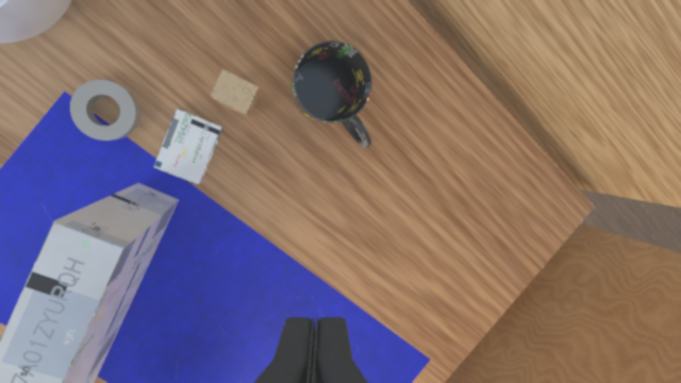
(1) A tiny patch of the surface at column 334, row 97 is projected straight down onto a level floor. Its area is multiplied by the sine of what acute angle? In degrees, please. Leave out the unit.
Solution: 90
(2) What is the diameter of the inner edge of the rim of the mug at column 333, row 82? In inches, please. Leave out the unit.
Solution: 3
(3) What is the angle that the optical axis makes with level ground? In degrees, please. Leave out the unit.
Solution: 76
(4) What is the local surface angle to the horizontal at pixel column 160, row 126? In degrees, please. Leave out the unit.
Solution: 0
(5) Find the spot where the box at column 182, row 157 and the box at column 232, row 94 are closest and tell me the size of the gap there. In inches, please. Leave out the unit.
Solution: 1
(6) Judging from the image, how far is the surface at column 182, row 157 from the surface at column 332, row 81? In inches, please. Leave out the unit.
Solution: 7
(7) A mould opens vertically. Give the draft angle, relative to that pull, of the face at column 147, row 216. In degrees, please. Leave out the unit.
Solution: 0
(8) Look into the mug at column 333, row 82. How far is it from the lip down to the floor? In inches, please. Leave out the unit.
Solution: 3
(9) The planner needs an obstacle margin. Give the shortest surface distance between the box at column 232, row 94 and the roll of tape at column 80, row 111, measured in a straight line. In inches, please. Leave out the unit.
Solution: 3
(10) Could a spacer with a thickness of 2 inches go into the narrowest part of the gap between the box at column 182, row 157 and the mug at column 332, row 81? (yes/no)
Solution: yes
